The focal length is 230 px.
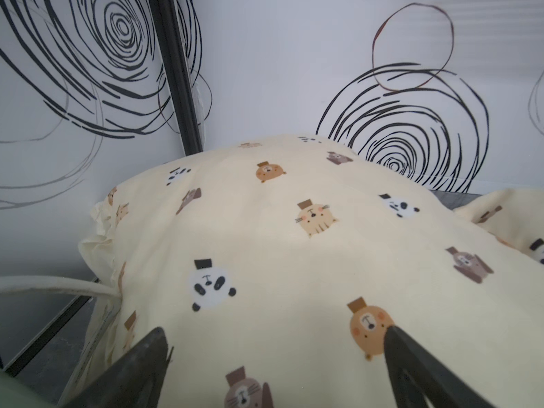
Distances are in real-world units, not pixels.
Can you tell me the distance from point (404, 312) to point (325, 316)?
43 millimetres

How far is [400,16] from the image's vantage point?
0.345 m

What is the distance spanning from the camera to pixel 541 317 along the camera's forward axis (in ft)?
0.405

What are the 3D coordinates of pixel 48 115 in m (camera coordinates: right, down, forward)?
(-0.247, -0.092, 0.258)

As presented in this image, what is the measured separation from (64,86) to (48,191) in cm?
11.5

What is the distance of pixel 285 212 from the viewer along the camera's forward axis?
17.6 cm

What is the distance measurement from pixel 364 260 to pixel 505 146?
42.9 cm

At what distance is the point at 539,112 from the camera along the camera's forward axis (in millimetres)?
348

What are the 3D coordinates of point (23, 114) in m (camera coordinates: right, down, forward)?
(-0.253, -0.085, 0.239)

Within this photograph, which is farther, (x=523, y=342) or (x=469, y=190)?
(x=469, y=190)

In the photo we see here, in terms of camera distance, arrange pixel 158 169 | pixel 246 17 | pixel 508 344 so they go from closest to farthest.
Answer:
pixel 508 344 < pixel 158 169 < pixel 246 17

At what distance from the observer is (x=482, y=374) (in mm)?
105

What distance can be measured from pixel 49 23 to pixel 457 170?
62.2cm

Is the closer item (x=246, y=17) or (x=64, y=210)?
(x=64, y=210)

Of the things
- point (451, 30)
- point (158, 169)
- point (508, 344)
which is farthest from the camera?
point (451, 30)

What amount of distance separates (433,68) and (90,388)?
49.7 cm

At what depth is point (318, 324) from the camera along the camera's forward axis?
0.407ft

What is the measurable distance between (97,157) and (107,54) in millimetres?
134

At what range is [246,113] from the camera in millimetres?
485

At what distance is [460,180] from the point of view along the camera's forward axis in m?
0.426

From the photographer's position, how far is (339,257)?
147 mm

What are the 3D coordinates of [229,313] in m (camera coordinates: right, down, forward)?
(-0.024, 0.059, 0.133)

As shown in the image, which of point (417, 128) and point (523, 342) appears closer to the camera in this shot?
point (523, 342)
